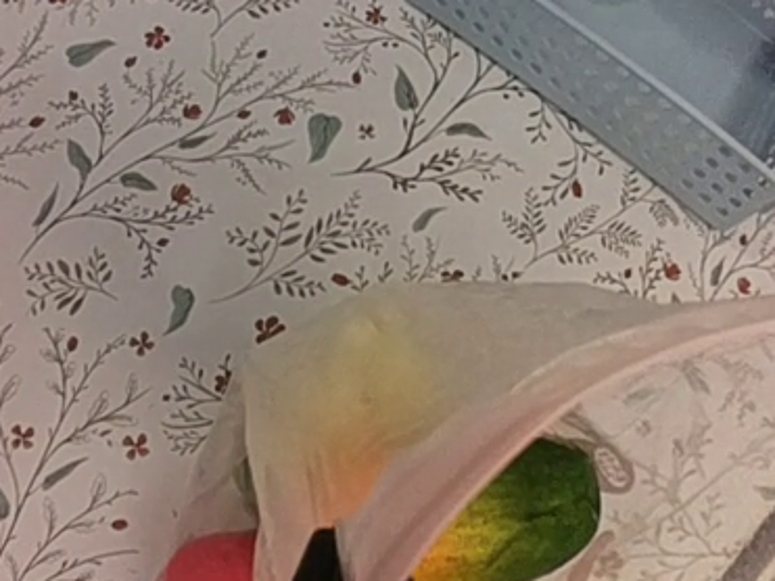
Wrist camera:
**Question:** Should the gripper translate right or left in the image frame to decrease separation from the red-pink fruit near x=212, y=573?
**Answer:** left

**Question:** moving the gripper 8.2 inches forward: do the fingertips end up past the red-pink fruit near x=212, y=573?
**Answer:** yes

